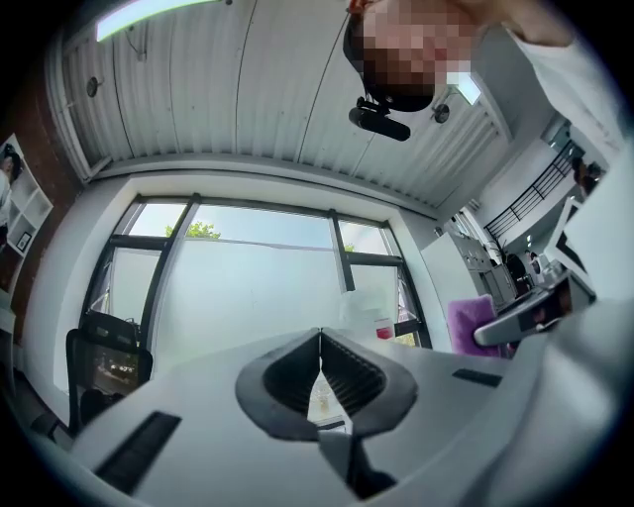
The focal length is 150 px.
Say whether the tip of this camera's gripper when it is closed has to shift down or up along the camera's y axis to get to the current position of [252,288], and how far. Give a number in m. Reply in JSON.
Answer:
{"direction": "down", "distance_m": 0.237}

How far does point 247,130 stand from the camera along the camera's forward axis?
1.18 meters

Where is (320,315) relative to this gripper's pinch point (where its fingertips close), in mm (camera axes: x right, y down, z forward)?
(25, 468, 1103)

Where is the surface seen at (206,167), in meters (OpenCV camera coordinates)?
(-1.200, -0.947, 1.273)

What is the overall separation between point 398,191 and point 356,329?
2.12 metres

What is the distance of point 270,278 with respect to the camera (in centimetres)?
126.8

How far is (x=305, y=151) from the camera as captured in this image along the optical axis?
57.37 inches

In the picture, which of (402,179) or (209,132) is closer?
(209,132)

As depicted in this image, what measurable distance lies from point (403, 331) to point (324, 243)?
4.163ft

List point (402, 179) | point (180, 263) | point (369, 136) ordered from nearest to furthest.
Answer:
point (180, 263) → point (369, 136) → point (402, 179)

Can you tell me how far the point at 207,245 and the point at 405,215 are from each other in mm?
2429

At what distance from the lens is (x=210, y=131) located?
1094 mm

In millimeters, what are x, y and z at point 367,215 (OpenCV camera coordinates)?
(703, -543, 1978)

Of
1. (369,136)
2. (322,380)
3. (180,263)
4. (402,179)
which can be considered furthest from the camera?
(402,179)

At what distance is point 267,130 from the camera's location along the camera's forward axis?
122.2 cm

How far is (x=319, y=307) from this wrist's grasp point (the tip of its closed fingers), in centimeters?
120.9

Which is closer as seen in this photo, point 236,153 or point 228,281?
point 228,281

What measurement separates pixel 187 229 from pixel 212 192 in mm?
508

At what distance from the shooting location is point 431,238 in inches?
70.97

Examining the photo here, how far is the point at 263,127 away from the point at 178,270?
1.60 m

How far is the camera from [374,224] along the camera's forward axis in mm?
2058

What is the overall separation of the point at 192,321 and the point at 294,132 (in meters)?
1.96

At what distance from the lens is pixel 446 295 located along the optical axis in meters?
1.15

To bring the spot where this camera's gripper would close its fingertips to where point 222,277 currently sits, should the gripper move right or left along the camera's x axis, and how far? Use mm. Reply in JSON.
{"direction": "left", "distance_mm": 815}

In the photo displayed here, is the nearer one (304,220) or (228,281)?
(228,281)

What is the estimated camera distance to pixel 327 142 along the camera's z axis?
4.535 feet

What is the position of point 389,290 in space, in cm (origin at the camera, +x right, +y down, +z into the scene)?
(82.9, 41.3, 156.1)
